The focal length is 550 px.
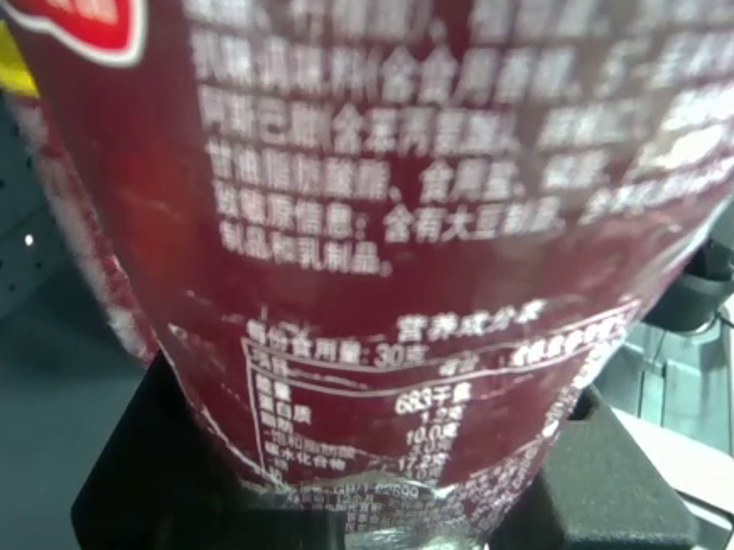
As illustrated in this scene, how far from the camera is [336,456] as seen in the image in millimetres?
62

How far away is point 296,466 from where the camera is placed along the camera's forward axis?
2.54 inches

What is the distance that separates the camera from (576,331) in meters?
0.053

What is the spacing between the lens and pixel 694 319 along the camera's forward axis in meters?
0.557

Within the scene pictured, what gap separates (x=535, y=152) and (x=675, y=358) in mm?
611

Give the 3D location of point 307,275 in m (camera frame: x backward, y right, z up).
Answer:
(-0.044, -0.005, 0.000)

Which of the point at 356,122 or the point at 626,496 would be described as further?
the point at 626,496

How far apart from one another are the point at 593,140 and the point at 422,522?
0.180 feet

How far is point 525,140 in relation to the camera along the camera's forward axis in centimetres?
3.8

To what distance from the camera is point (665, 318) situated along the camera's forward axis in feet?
1.810

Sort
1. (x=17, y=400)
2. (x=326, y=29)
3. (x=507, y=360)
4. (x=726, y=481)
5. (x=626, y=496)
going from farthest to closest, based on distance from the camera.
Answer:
(x=726, y=481), (x=17, y=400), (x=626, y=496), (x=507, y=360), (x=326, y=29)

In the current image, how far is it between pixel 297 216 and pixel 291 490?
0.138ft

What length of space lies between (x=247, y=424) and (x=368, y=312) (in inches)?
0.97

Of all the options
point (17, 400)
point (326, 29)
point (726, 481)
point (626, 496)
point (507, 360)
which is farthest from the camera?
point (726, 481)

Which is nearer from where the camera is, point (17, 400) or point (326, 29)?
point (326, 29)

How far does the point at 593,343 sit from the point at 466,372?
0.013m

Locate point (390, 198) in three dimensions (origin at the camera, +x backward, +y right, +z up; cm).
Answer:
(-3.9, 0.2, 0.5)

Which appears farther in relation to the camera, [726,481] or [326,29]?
[726,481]

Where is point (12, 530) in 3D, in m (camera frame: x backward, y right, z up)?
(-0.263, -0.182, -0.132)

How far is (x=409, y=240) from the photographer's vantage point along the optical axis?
41mm

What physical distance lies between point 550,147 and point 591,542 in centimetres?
5.4

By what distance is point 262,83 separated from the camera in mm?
35

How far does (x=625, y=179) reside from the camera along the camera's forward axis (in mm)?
42
